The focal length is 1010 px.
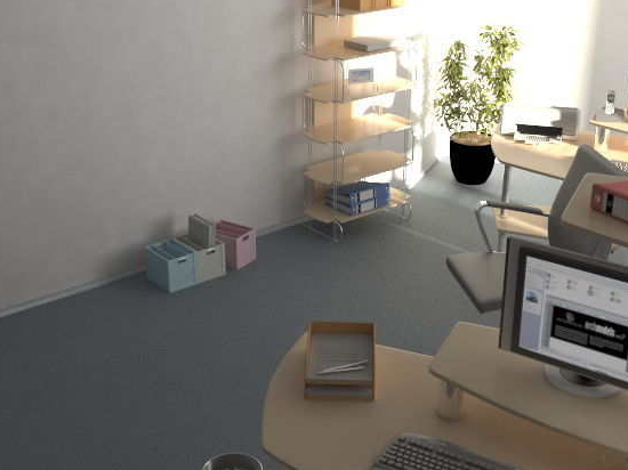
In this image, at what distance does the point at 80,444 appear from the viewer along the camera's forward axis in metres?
4.26

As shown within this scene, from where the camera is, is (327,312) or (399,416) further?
(327,312)

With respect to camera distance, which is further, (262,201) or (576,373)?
(262,201)

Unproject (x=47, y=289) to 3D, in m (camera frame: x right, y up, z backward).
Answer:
(-1.42, -0.29, -5.44)

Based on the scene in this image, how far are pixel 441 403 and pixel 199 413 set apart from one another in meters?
1.64

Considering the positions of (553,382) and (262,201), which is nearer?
(553,382)

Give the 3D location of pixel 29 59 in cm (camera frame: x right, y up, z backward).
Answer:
(-139, 86, -497)

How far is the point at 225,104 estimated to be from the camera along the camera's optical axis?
5801 mm

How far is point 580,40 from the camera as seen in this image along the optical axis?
22.8 ft

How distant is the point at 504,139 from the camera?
5.66 metres

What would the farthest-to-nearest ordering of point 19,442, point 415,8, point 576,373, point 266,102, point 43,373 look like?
point 415,8
point 266,102
point 43,373
point 19,442
point 576,373

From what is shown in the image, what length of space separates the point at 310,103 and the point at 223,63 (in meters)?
0.72

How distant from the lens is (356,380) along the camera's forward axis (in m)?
3.20

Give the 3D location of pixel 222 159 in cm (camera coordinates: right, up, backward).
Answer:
(-54, 44, -591)

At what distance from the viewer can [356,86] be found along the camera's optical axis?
20.1 ft

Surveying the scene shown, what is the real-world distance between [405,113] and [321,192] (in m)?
0.73

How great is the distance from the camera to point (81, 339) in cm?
507

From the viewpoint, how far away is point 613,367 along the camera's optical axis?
114 inches

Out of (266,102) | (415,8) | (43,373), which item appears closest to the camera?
(43,373)

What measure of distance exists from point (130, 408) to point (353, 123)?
8.26 ft

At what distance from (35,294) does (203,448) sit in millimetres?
1659

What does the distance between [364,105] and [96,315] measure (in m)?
2.27

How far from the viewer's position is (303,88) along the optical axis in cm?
613
